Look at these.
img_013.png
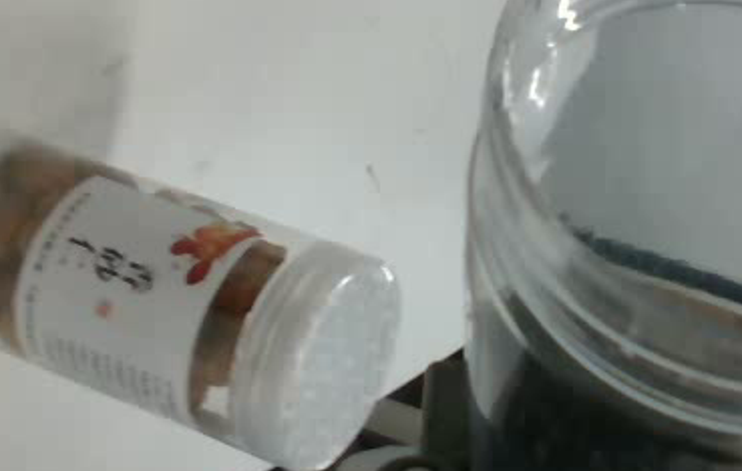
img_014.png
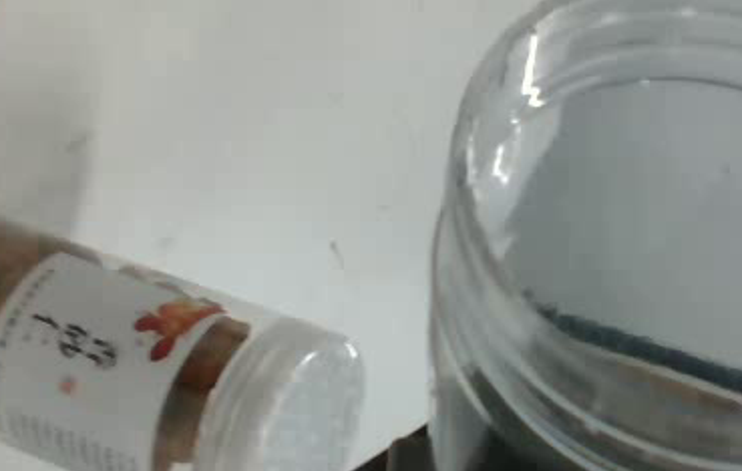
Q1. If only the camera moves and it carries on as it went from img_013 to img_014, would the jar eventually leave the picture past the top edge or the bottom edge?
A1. the bottom edge

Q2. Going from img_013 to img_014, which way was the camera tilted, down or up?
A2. up

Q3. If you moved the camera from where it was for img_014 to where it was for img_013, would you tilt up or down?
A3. down

